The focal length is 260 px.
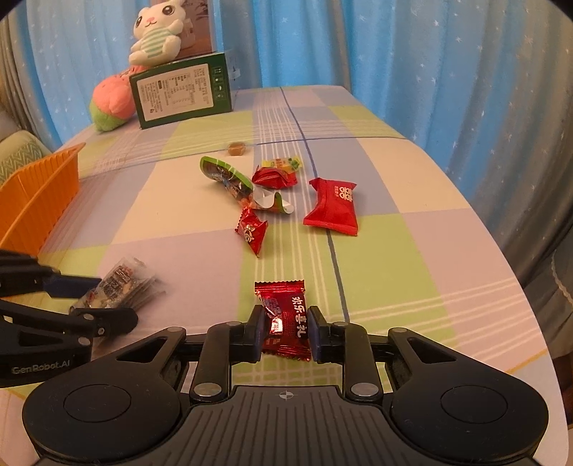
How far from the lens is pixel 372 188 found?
10.96 inches

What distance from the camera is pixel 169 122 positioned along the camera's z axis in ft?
1.57

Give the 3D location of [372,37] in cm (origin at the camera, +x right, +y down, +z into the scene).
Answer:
(24.7, -60.1, 56.3)

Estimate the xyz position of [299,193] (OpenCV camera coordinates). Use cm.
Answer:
(1.5, -5.7, 27.7)

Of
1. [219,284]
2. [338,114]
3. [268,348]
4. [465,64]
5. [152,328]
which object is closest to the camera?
[268,348]

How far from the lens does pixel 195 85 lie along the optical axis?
435 mm

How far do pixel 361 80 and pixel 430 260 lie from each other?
2.290 ft

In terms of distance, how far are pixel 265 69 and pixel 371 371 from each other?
0.85m

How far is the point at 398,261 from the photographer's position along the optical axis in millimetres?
207

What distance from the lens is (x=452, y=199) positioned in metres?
0.26

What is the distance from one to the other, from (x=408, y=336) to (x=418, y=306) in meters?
0.11

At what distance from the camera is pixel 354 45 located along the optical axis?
0.58m

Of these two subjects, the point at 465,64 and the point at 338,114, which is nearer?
the point at 338,114

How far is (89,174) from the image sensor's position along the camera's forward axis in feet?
1.19

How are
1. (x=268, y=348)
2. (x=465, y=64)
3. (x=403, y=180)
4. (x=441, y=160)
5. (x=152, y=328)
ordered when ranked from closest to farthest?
(x=268, y=348), (x=152, y=328), (x=403, y=180), (x=465, y=64), (x=441, y=160)

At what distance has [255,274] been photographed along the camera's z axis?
8.15 inches

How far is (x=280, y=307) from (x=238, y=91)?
0.67 m

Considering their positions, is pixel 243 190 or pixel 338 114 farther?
pixel 338 114

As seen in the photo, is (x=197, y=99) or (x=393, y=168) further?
(x=197, y=99)

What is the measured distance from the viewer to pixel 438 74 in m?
0.55

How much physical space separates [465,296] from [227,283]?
0.19 meters

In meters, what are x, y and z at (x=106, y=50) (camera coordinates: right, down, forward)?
(-0.674, -0.743, 0.626)

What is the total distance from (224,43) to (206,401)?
0.82 metres
